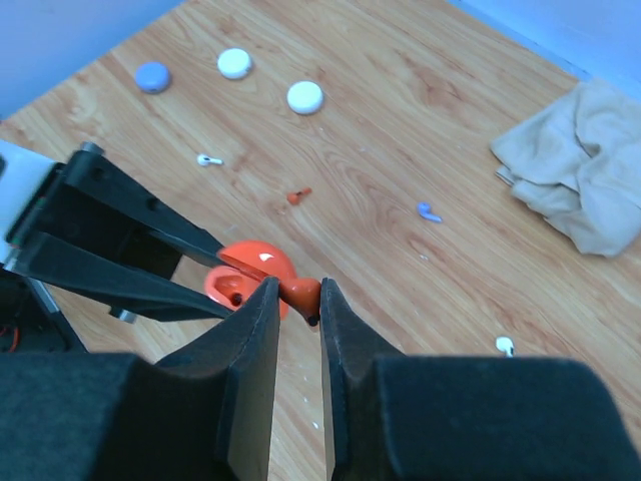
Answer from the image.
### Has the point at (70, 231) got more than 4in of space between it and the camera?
Yes

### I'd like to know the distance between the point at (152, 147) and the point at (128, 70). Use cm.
Approximately 16.0cm.

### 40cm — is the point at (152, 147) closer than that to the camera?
No

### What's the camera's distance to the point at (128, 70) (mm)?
It's roughly 599mm from the lens.

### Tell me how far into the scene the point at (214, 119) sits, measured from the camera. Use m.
I'd say 0.551m.

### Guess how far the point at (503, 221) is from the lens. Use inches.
18.3in or so.

